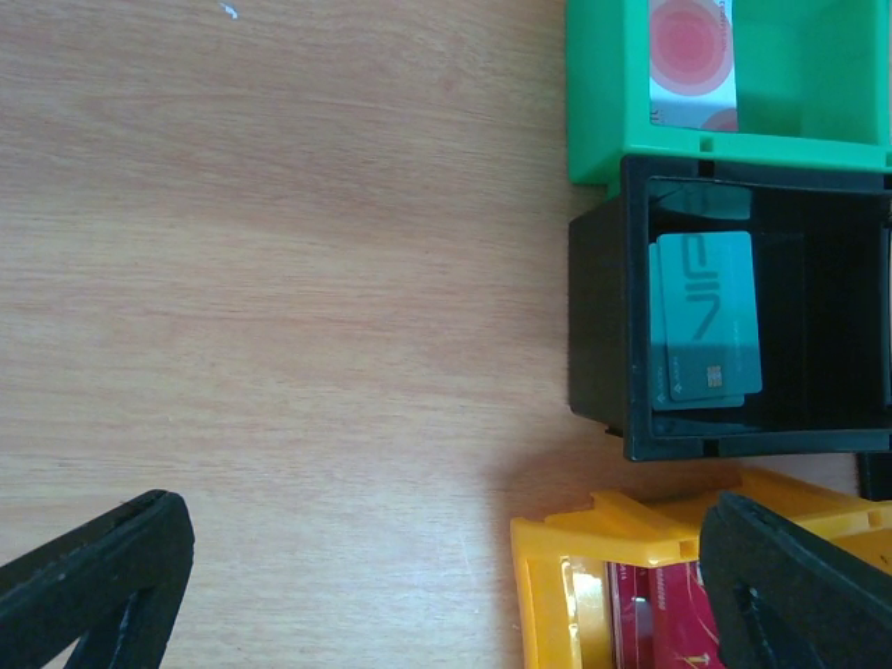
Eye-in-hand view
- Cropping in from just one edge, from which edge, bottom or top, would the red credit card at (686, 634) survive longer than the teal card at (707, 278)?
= top
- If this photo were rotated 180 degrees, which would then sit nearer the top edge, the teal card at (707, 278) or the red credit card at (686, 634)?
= the red credit card
